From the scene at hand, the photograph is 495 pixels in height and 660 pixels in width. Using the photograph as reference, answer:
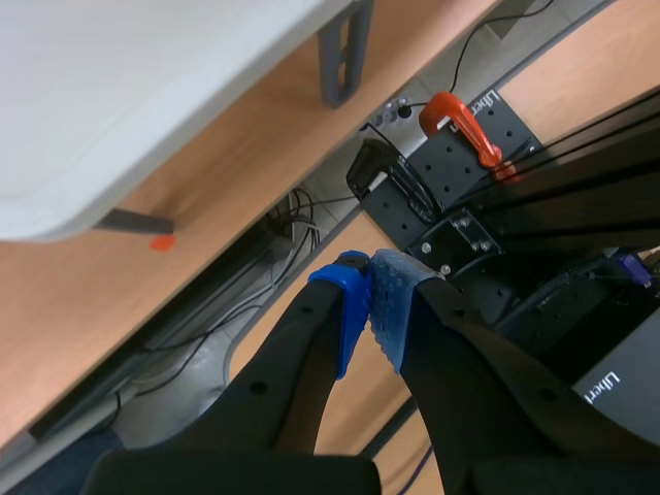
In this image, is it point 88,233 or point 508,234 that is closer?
point 508,234

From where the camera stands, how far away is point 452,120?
1.390 feet

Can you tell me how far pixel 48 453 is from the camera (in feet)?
2.581

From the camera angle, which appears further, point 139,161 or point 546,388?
point 139,161

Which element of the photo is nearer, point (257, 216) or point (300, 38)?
point (300, 38)

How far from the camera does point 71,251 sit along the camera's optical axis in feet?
1.444

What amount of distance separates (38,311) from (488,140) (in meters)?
0.517

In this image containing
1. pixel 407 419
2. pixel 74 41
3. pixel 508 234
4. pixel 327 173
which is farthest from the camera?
pixel 327 173

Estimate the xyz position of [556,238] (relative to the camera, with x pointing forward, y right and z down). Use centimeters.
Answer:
(27.4, 15.2, -1.2)

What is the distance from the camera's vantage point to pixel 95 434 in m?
1.090

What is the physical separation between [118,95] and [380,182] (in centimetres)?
28.9

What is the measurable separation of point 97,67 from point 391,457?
43.0 centimetres

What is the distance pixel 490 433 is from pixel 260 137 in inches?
16.49

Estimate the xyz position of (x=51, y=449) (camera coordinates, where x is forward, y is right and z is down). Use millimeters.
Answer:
(791, -556, 381)

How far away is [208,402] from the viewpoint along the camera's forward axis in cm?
116.4

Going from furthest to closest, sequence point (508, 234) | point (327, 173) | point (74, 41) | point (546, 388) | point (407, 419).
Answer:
point (327, 173) → point (407, 419) → point (508, 234) → point (74, 41) → point (546, 388)

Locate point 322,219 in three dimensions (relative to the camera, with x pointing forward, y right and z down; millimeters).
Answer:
(1113, -30, -101)

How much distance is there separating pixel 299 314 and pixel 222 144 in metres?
0.392

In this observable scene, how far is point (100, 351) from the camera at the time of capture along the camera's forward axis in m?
0.445

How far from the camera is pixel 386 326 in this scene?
4.98 inches

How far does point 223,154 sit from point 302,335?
39.8 cm

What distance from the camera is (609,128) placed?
20.7 cm

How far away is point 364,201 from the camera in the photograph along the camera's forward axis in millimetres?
427
